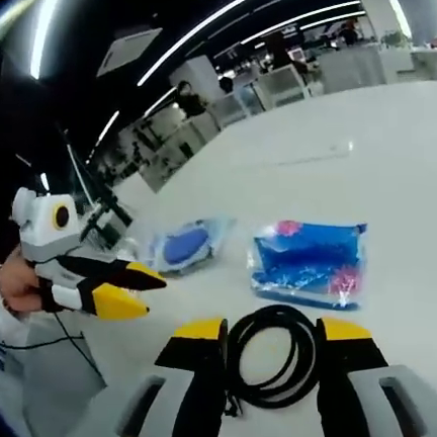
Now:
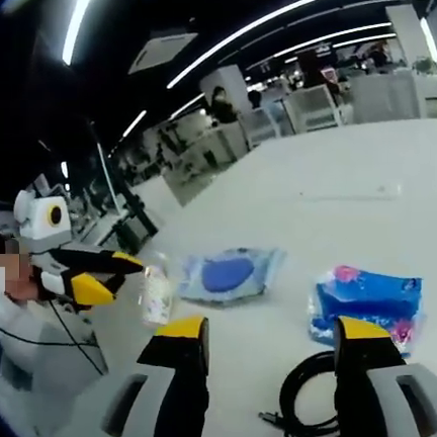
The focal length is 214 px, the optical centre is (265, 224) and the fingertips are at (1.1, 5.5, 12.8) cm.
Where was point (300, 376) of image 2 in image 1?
[243, 333]
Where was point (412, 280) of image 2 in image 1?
[357, 227]
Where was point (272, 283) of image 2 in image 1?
[220, 246]
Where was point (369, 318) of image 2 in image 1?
[309, 268]
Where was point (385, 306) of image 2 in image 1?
[322, 251]
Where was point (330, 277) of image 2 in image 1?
[271, 232]
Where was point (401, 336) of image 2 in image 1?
[344, 285]
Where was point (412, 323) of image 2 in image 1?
[356, 270]
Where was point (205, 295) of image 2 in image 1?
[166, 268]
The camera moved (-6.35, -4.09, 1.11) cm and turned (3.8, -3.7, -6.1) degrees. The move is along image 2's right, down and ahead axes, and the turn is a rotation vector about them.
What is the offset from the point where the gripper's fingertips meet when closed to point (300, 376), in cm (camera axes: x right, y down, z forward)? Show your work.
Same point in image 1: (243, 333)
Lens distortion: too large to triangulate
Estimated depth ≈ 19.0 cm
Right of the camera ≈ 3.9 cm
Down from the camera ≈ 16.9 cm
From the fingertips = (right, down, depth) − fingertips = (3.9, 16.9, 19.0) − (1.1, 5.5, 12.8) = (2.8, 11.4, 6.2) cm
If I closed now, would that point be between the fingertips? no
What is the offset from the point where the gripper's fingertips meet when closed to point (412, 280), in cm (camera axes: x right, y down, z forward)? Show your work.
Same point in image 1: (357, 227)
Lens distortion: too large to triangulate
Estimated depth ≈ 22.0 cm
Right of the camera ≈ 18.7 cm
Down from the camera ≈ 7.2 cm
From the fingertips = (right, down, depth) − fingertips = (18.7, 7.2, 22.0) − (1.1, 5.5, 12.8) = (17.6, 1.7, 9.2) cm
If I closed now, would that point be between the fingertips? no
